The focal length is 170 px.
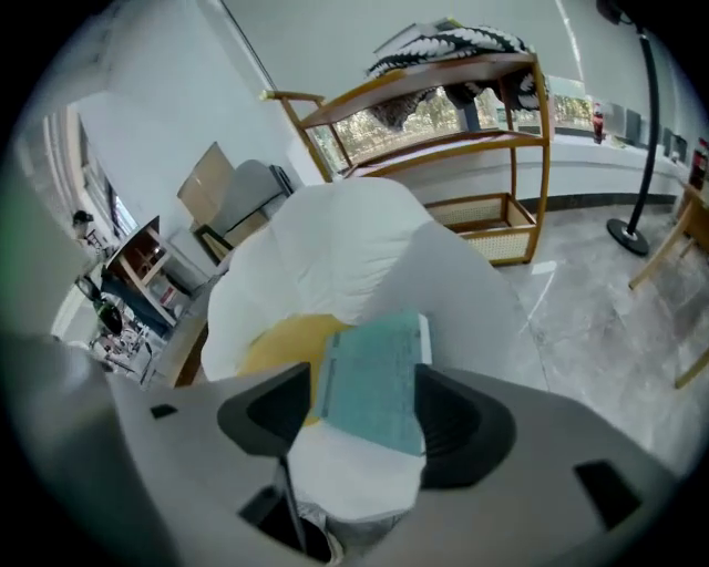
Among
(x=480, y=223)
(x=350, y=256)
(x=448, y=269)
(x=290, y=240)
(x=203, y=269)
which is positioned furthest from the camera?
(x=203, y=269)

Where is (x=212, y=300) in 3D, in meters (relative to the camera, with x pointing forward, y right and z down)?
(0.510, -0.554, 0.062)

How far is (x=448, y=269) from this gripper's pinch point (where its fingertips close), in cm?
21.0

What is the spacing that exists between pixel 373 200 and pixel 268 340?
51.0cm

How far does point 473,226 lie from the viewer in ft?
2.316

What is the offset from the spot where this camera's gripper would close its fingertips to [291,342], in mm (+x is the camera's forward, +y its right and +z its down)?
(355, -193, 121)

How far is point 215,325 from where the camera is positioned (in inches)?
19.03

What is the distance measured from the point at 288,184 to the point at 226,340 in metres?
0.644

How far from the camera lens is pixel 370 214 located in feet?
1.080

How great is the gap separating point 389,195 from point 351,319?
1.028 feet

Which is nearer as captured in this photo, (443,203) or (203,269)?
(443,203)

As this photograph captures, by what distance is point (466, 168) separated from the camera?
0.599 m

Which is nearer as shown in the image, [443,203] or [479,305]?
[479,305]

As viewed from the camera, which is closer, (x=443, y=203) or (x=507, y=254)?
(x=507, y=254)

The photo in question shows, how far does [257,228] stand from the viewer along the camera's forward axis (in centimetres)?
94.2

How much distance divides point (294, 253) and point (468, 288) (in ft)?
1.441

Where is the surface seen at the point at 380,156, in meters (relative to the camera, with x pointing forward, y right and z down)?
(0.633, 0.093, -0.564)

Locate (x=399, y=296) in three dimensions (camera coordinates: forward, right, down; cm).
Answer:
(29.0, 7.1, 2.1)

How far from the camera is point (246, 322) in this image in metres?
0.503

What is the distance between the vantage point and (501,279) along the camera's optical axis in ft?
0.720

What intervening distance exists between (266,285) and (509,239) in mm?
830

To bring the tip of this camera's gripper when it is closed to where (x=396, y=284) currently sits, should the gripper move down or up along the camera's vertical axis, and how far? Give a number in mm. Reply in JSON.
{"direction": "up", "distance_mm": 53}

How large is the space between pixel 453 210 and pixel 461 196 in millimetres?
80

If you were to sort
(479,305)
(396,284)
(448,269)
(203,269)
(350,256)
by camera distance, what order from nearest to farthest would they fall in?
(479,305), (448,269), (396,284), (350,256), (203,269)

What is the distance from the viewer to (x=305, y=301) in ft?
1.689

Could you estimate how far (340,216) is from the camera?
14.65 inches

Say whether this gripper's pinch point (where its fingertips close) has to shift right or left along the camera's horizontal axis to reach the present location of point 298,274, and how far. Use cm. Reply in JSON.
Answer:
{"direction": "left", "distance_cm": 17.5}
